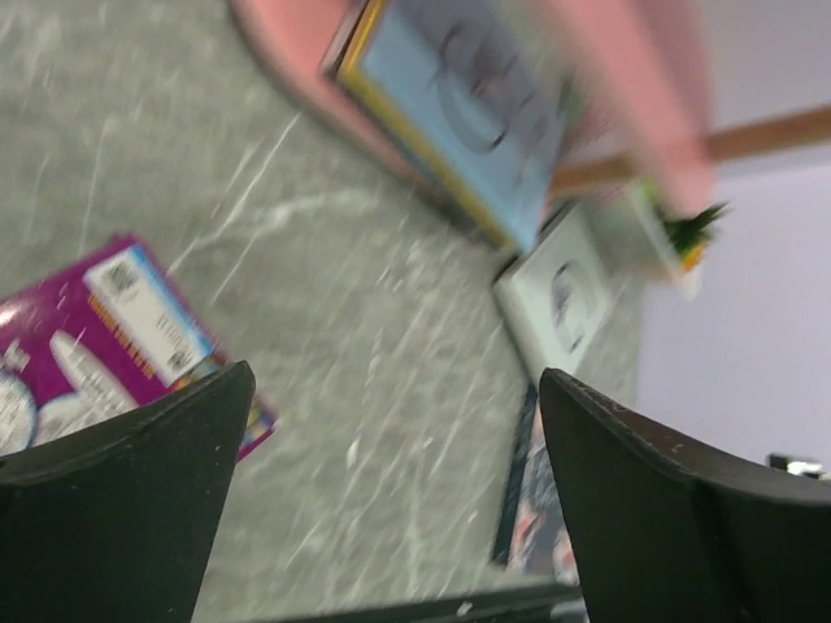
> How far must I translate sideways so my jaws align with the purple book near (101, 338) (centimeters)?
Looks like 14 centimeters left.
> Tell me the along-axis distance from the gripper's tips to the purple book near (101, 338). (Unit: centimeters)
About 6 centimeters, forward only.
